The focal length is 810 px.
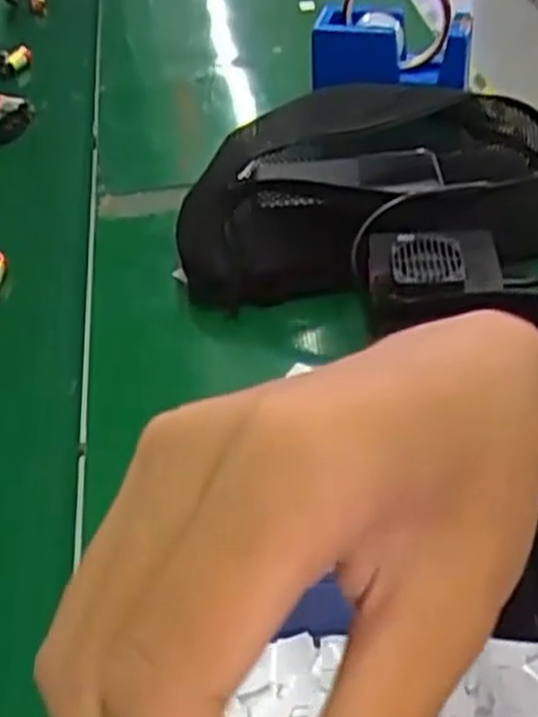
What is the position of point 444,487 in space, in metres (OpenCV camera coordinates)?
(0.032, 0.024, 0.148)

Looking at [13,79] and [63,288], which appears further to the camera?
[13,79]

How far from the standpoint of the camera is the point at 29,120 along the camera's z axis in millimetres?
759

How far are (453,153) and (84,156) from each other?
31.1 cm

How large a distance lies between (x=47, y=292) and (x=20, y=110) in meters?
0.267

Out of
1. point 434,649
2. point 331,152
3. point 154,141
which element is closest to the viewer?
point 434,649

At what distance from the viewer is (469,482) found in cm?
15.2

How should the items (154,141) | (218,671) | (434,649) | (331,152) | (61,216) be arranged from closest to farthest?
1. (218,671)
2. (434,649)
3. (331,152)
4. (61,216)
5. (154,141)

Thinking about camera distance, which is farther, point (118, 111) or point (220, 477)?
point (118, 111)

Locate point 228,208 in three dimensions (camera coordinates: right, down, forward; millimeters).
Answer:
(-25, -95, 520)

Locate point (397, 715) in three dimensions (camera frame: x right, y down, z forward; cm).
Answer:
(2.2, 6.0, 13.5)

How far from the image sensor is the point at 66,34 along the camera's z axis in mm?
852

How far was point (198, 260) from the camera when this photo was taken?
0.527 metres

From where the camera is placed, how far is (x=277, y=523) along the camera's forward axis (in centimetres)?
12.0

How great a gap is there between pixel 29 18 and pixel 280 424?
3.020ft

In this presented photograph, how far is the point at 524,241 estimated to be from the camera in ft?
1.779

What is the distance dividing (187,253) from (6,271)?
14.0 centimetres

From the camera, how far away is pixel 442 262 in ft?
1.558

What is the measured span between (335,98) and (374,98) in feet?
0.094

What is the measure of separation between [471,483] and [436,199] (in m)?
0.371

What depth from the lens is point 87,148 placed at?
2.363 ft

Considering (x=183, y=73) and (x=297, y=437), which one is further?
(x=183, y=73)

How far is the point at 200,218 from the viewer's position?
0.534m
